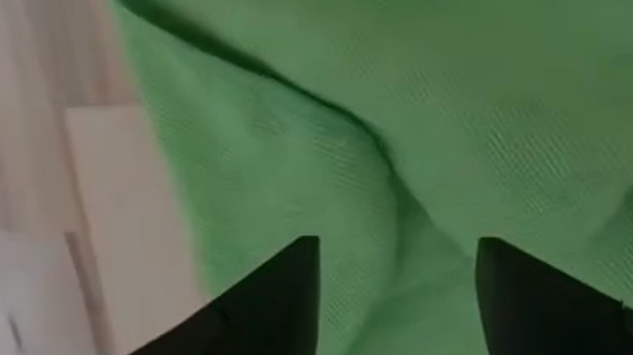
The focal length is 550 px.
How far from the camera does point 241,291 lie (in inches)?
3.12

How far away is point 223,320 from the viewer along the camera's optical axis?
0.071 m

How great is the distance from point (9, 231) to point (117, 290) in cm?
5.0

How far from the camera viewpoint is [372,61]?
0.175m

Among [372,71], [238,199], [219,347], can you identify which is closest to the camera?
[219,347]

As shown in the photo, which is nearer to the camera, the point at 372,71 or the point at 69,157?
the point at 372,71

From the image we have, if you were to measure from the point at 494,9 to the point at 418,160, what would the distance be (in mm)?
54

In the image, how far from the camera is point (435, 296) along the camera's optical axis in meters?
0.204

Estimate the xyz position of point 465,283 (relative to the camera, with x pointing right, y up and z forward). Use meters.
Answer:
(0.056, -0.040, 0.200)

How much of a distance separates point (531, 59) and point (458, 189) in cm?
4.8

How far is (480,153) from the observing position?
17.4 centimetres

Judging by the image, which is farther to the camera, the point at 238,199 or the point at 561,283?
the point at 238,199

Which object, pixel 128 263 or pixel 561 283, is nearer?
pixel 561 283

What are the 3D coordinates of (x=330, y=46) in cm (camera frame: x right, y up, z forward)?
(0.5, 4.3, 17.7)

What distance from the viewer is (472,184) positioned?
179 mm

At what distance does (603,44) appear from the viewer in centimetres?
16.4

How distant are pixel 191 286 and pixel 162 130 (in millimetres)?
67

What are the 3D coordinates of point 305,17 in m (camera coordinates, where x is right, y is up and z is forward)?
(-0.003, 0.051, 0.176)

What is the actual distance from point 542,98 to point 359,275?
0.285 feet

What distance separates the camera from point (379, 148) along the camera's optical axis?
0.186m

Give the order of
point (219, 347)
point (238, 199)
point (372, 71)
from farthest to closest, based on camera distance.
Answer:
point (238, 199)
point (372, 71)
point (219, 347)

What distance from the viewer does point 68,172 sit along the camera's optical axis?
0.219 metres

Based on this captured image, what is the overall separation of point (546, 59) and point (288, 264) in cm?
12.1
